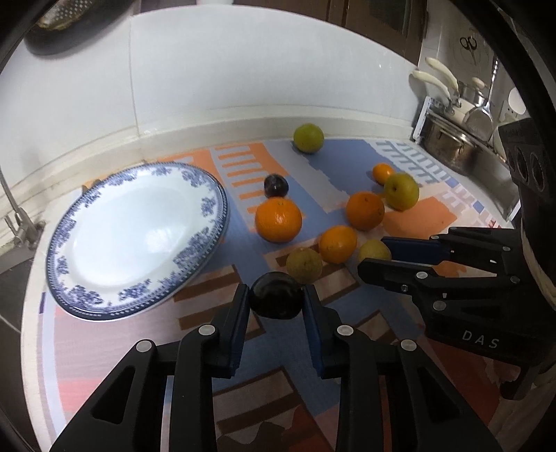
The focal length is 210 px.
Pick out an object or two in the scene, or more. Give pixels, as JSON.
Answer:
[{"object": "worktop", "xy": [104, 348]}]

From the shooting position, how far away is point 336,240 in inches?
6.47

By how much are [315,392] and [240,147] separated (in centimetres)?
31.9

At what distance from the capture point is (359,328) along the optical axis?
139mm

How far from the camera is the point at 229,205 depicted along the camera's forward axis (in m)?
0.219

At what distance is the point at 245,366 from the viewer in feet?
0.380

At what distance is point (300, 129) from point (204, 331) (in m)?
0.310

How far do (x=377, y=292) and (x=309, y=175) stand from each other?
0.177m

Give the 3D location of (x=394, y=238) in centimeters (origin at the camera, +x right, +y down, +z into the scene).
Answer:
(9.3, 0.2, 15.0)

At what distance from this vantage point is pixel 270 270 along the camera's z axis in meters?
0.169

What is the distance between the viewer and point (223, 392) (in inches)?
4.02

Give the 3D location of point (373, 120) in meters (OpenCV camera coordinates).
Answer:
(0.241, -0.286, 0.431)

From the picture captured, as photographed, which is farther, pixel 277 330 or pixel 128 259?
pixel 128 259

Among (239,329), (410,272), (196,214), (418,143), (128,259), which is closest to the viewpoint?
(239,329)

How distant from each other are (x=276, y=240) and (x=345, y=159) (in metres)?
0.231

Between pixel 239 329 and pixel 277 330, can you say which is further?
pixel 277 330

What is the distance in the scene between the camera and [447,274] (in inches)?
7.04

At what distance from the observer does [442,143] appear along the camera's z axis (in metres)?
0.420
